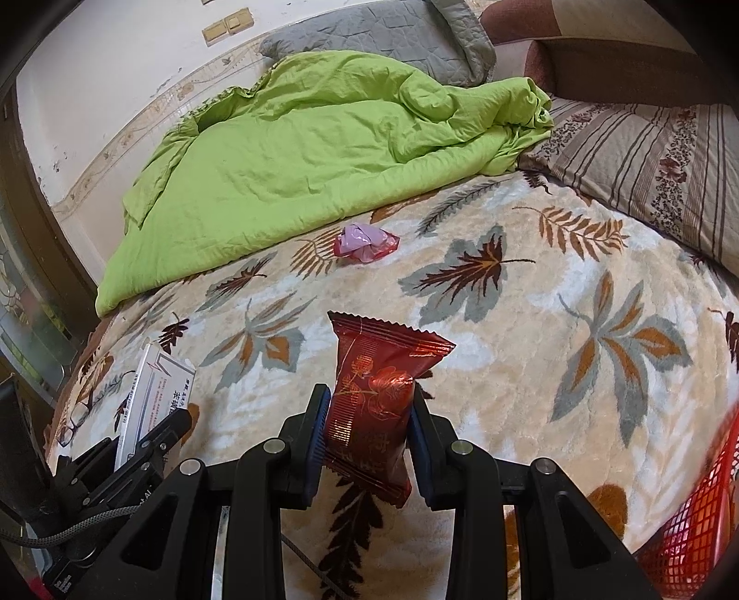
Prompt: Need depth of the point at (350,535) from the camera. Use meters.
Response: 0.137 m

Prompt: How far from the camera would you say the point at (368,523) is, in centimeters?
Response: 14.0 cm

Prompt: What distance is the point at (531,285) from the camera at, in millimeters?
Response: 244 mm

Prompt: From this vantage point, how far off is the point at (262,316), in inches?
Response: 13.7 in

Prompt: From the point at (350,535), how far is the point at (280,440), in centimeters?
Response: 11.3 cm

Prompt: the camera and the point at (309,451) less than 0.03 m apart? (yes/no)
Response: no

